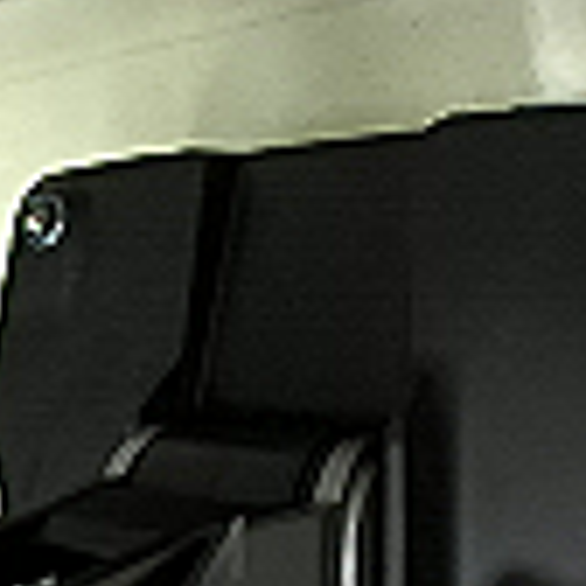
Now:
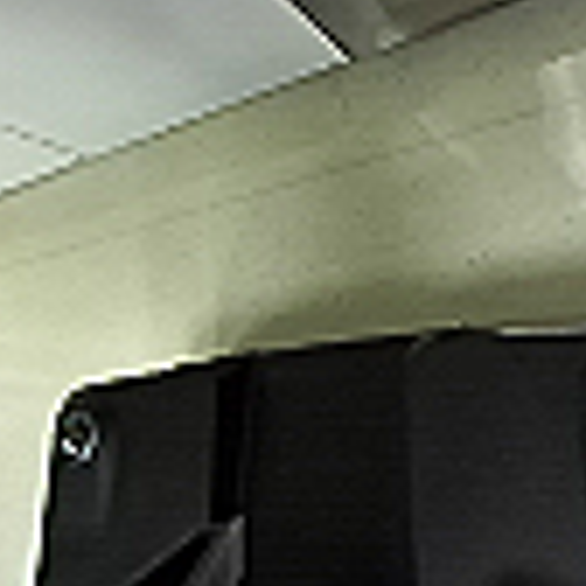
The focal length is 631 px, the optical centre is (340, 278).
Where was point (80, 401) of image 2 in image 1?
[51, 184]
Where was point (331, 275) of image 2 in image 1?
[317, 113]
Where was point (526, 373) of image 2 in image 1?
[547, 139]
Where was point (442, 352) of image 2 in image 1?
[457, 126]
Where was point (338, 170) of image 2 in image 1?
[334, 4]
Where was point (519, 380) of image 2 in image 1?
[539, 146]
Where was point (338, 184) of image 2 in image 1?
[333, 19]
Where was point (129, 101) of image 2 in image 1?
out of view
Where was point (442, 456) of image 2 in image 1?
[451, 222]
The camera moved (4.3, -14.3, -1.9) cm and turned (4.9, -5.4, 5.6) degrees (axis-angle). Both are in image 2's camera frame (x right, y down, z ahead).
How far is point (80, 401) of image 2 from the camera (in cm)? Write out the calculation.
Same point in image 1: (51, 184)
Lens distortion: small
Without the rotation = (51, 184) rotated by (-4.9, 5.4, -5.6) degrees = (117, 265)
Shift in y = 265 - 401 = -136 px
Pixels from centre = 265 - 278 = -13 px
Depth = (focal length * move down - pixels from centre * move ahead) / shift = (631 * (-14.3) - (-13) * (-1.9)) / (-136) = (-9023.3 - 24.7) / (-136) = -9048 / (-136) = 66.5 cm
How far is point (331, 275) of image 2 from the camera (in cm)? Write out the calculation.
Same point in image 1: (317, 113)
Lens distortion: small
Without the rotation = (317, 113) rotated by (-4.9, 5.4, -5.6) degrees = (363, 170)
Shift in y = 170 - 275 = -105 px
Pixels from centre = 170 - 278 = -108 px
Depth = (focal length * move down - pixels from centre * move ahead) / shift = (631 * (-14.3) - (-108) * (-1.9)) / (-105) = (-9023.3 - 205.2) / (-105) = -9228.5 / (-105) = 87.9 cm
